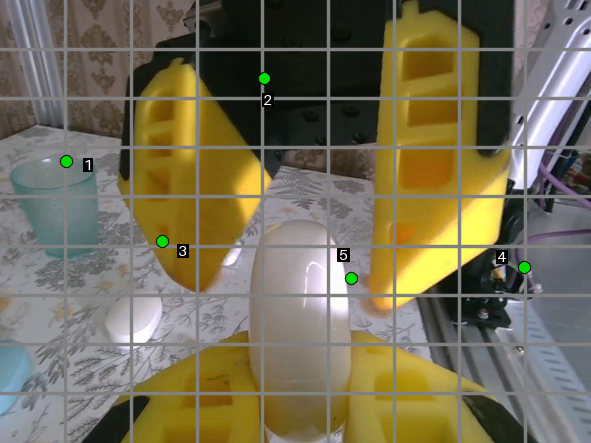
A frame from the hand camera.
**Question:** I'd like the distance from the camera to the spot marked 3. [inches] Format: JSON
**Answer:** {"answer_in": 3.8}

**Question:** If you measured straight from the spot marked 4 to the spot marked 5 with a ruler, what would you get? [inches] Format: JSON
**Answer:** {"answer_in": 11.2}

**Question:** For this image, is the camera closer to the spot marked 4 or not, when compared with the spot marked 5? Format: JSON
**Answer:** {"answer": false}

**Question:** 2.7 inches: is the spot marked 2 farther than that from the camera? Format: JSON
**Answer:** {"answer": true}

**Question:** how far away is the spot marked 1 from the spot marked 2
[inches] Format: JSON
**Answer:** {"answer_in": 14.9}

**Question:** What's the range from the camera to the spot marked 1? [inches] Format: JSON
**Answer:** {"answer_in": 16.1}

